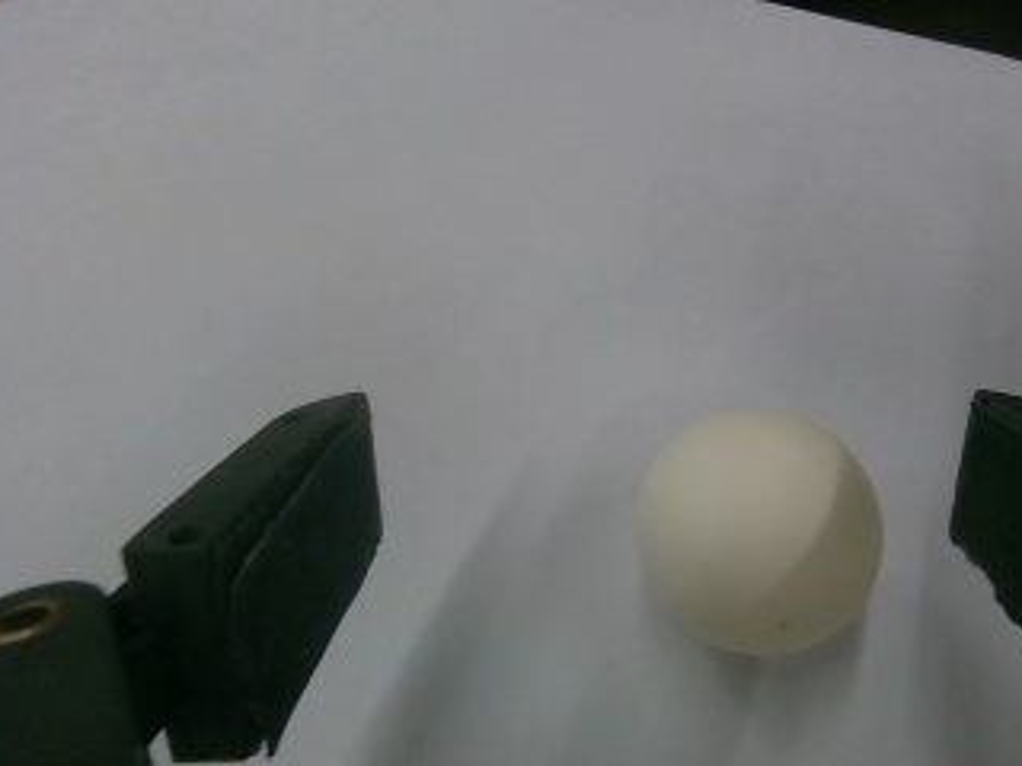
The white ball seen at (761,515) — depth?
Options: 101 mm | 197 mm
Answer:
101 mm
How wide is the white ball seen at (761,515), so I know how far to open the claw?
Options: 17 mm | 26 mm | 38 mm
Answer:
38 mm
